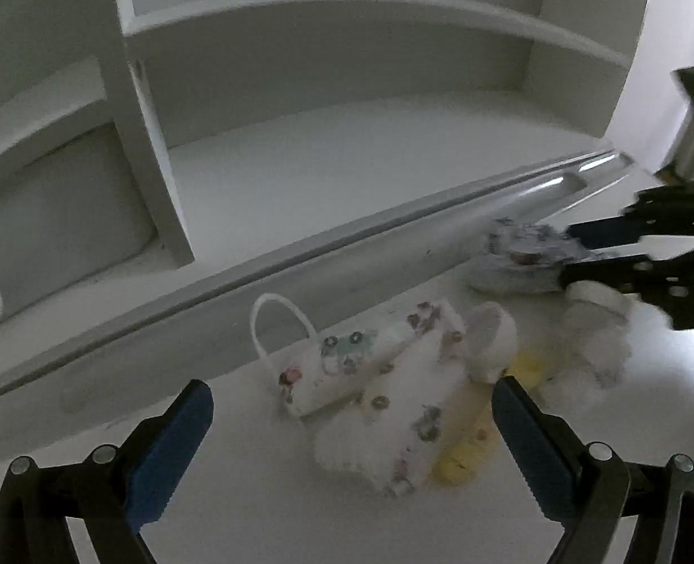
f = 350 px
For the point at <502, 154> and the point at <587, 420>, which is farther from the camera? point at <502, 154>
For the point at <90, 439> and the point at <331, 144>, which is farther from the camera? point at <331, 144>
For the point at <430, 551> and the point at <359, 112>, which is farther from the camera? point at <359, 112>
How far into the scene is the point at <430, 167>, counting from the camera (m)? 0.245
Compute the norm of the vector from the point at <587, 420> to the point at <430, 551>. I need it in m. 0.099
